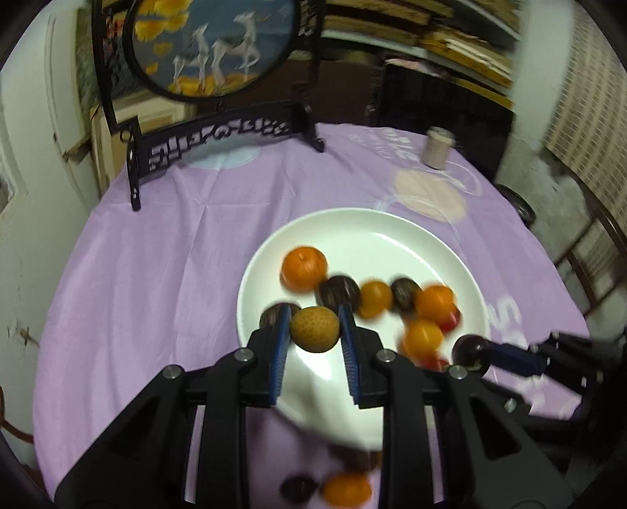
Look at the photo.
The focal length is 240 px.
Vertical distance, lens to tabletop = 0.215 metres
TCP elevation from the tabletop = 0.095 metres
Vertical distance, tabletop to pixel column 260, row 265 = 0.030 metres
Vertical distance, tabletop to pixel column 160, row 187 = 0.000 metres
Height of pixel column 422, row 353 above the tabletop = 0.024 metres
